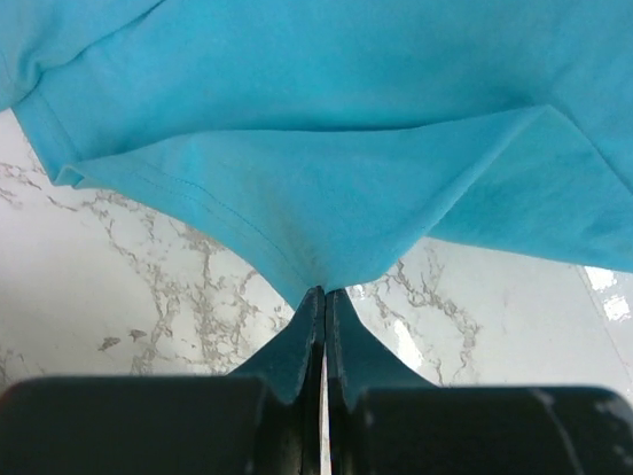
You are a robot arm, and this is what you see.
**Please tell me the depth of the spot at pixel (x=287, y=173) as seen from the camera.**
Approx. 192 millimetres

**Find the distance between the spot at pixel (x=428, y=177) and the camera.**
Approx. 190 millimetres

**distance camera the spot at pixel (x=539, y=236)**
Approx. 196 millimetres

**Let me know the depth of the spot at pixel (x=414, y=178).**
Approx. 190 millimetres

